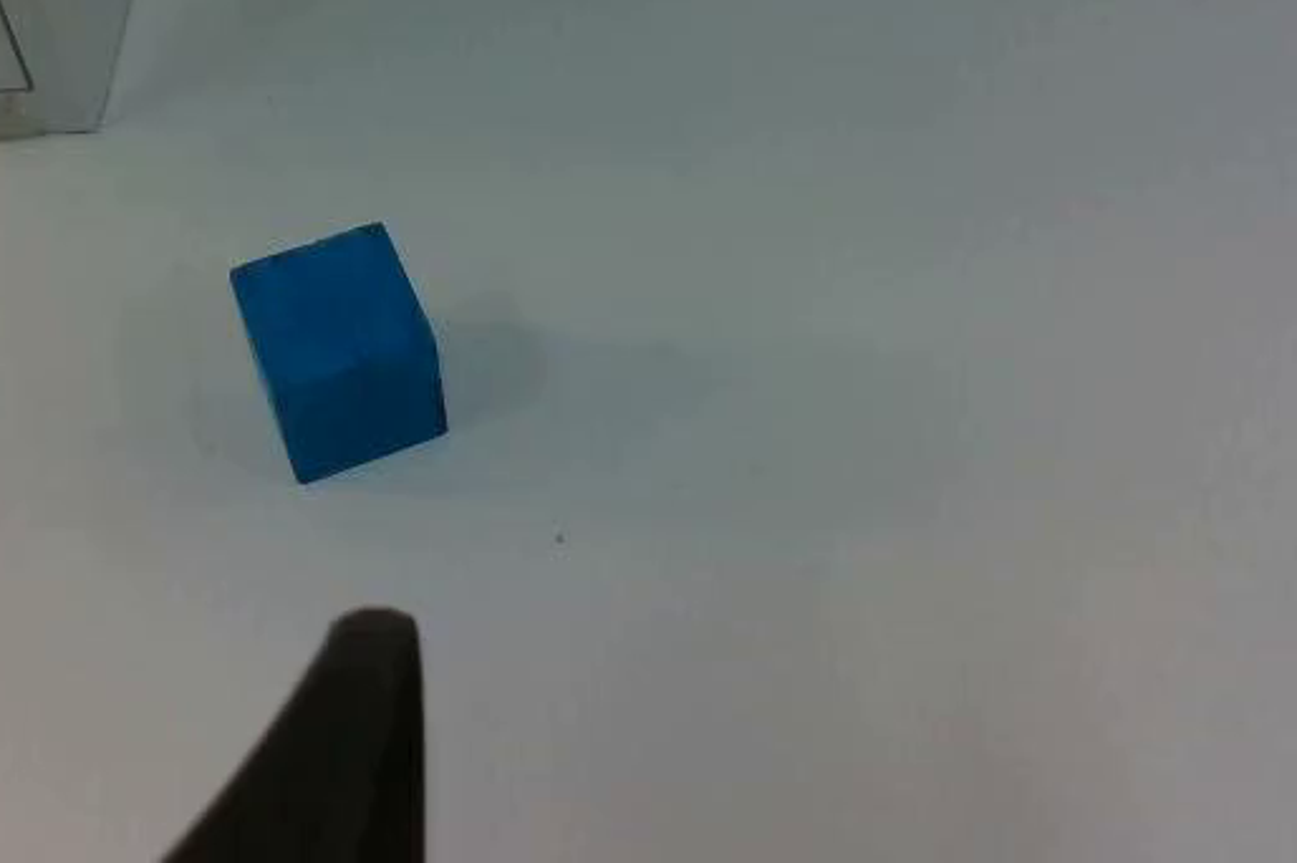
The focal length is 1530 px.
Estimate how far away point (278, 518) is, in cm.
45.9
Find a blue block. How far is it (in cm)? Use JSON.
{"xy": [334, 321], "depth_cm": 44.0}
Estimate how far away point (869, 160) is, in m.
0.537
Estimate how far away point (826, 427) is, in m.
0.466
